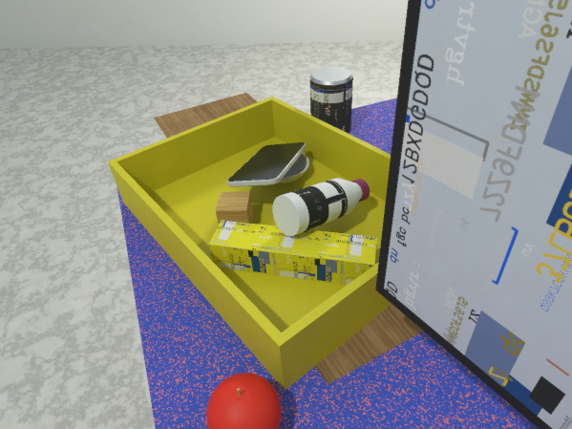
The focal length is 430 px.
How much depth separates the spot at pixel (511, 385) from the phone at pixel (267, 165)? roughly 0.336 m
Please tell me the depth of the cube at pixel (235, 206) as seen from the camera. roughly 0.565 m
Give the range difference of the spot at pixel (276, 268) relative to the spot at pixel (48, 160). roughly -1.820 m
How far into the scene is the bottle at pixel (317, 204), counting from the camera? roughly 0.500 m
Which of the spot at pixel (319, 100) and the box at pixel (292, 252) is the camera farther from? the spot at pixel (319, 100)
